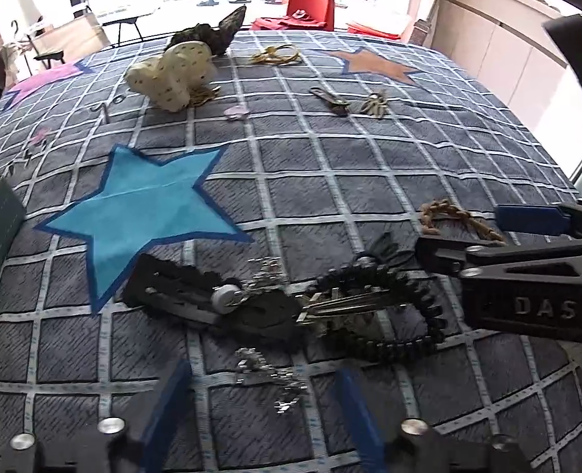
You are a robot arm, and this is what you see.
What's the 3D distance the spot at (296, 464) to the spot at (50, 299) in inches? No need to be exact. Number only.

6

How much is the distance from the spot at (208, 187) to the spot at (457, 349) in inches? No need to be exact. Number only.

6

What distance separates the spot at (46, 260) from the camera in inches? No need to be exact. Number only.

6

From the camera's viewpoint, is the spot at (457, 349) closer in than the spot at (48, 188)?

Yes

